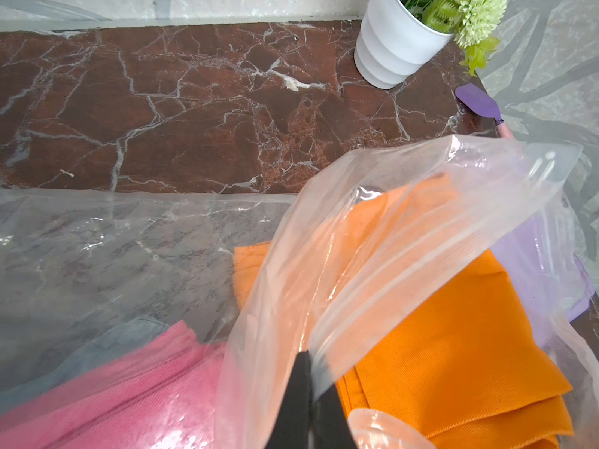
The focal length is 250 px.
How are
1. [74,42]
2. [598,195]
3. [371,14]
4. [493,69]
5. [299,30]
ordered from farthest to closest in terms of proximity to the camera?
1. [493,69]
2. [598,195]
3. [299,30]
4. [371,14]
5. [74,42]

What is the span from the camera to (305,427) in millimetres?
63

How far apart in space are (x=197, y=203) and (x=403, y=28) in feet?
1.052

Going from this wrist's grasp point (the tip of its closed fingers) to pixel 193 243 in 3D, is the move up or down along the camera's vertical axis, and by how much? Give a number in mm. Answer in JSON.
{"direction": "up", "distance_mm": 32}

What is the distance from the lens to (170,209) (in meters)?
0.269

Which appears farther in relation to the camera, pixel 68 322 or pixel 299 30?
pixel 299 30

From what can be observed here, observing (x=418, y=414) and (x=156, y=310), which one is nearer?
(x=418, y=414)

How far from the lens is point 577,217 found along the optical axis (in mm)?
488

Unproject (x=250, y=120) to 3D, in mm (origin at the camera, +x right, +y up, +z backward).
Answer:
(-62, 124, -325)

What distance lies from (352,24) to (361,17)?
36mm

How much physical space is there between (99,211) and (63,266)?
0.052 meters

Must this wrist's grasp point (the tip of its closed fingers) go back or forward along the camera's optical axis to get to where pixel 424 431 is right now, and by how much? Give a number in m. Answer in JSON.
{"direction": "forward", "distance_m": 0.086}

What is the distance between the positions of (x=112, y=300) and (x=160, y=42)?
284 millimetres

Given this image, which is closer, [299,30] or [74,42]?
[74,42]

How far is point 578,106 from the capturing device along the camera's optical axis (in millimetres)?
442

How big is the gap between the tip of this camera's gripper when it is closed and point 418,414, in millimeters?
153

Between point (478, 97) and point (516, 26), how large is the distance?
6.37 inches

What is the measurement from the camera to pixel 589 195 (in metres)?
0.464

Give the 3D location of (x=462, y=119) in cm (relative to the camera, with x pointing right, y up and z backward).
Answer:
(30.9, 18.6, -46.1)

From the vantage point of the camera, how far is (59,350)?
217mm

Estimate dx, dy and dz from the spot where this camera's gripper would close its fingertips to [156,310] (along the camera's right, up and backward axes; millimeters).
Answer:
(-139, -26, -148)

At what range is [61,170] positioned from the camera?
0.250 m

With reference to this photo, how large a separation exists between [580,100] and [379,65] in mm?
404

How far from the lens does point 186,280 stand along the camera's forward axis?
0.257 metres

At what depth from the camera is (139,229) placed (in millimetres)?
256

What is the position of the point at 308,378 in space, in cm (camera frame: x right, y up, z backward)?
(0.3, -4.5, -7.9)

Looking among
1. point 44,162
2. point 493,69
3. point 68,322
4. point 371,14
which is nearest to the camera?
point 68,322
